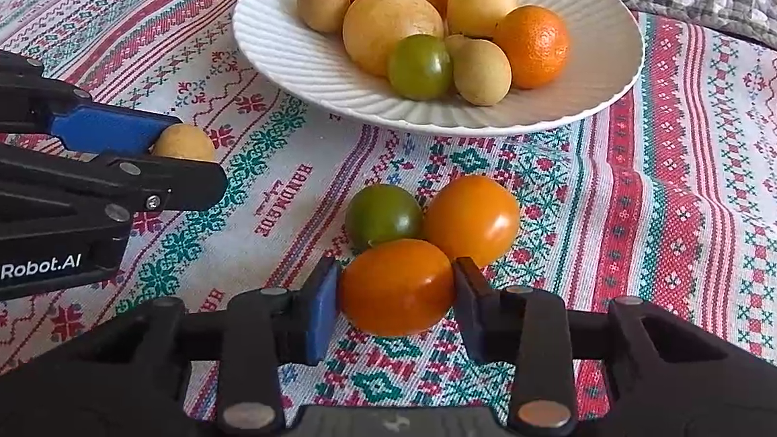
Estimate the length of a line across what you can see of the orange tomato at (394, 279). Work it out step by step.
Real size ≈ 2.7 cm
Opposite edges: (389, 242), (402, 336)
Apparent size = √((402 - 389)² + (336 - 242)²) = 95 px
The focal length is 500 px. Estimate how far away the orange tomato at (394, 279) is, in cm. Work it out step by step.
Distance from the camera = focal length · real size / apparent size = 500 · 2.7 / 95 = 14.2 cm
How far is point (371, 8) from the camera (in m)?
0.234
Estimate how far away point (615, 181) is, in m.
0.195
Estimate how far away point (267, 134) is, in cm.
23.2
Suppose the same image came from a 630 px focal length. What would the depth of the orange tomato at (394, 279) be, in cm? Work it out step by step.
Distance from the camera = focal length · real size / apparent size = 630 · 2.7 / 95 = 17.9 cm
